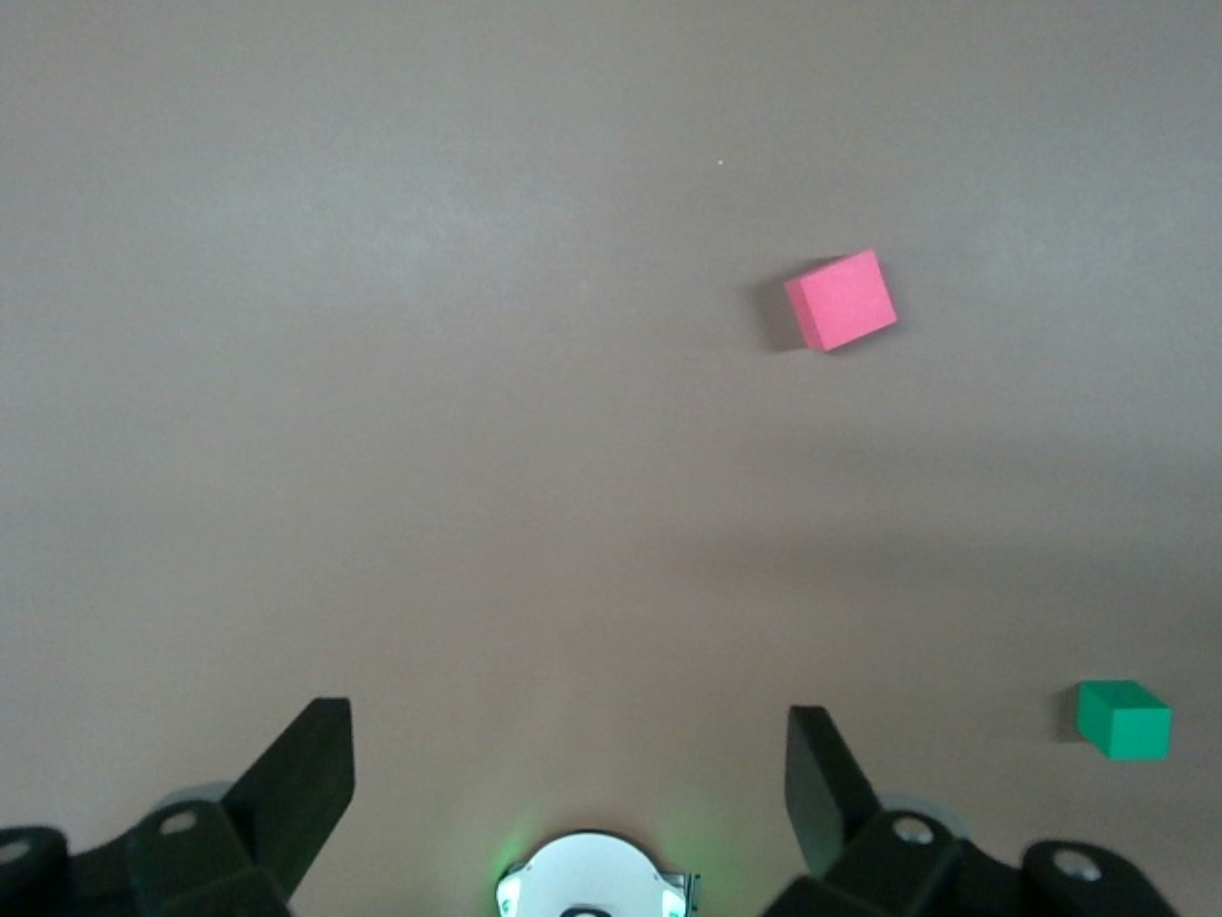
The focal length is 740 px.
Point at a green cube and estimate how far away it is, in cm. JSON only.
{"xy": [1121, 717], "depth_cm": 63.9}
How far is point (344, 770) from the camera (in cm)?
15.2
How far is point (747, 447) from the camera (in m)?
0.653
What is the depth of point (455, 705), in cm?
71.1
